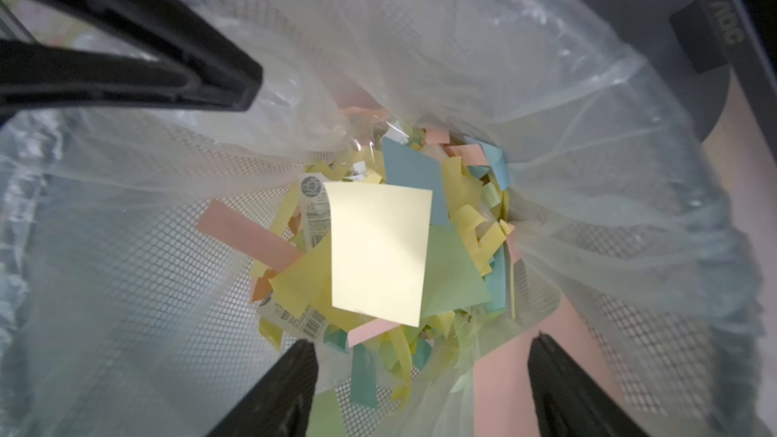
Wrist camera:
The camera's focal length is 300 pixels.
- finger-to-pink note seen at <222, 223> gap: 0.14 meters
